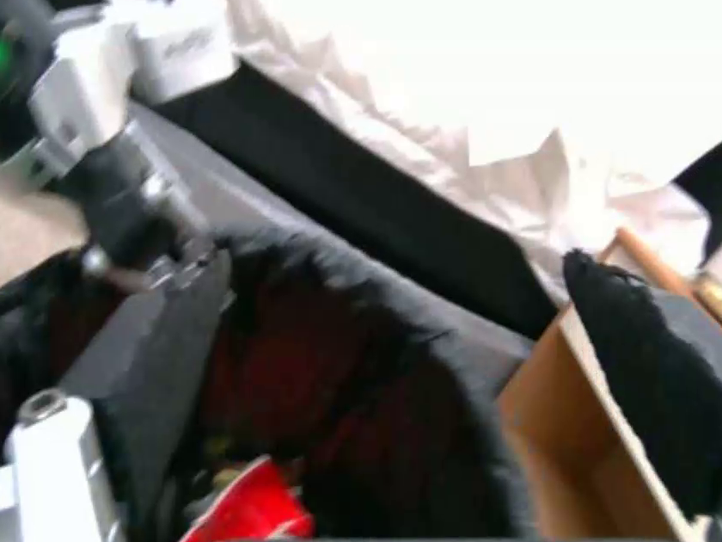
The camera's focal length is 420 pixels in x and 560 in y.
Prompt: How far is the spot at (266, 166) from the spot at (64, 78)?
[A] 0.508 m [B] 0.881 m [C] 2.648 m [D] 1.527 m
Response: [A]

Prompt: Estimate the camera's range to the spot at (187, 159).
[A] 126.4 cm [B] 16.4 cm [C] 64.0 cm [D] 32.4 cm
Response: [C]

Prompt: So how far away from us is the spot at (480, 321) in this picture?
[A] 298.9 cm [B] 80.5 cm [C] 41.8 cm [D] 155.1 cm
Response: [B]

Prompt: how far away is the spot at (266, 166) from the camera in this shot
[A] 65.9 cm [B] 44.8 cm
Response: [A]

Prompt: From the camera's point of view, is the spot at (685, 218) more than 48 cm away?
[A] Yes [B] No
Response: [A]

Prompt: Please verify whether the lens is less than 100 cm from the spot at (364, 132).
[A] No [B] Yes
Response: [B]

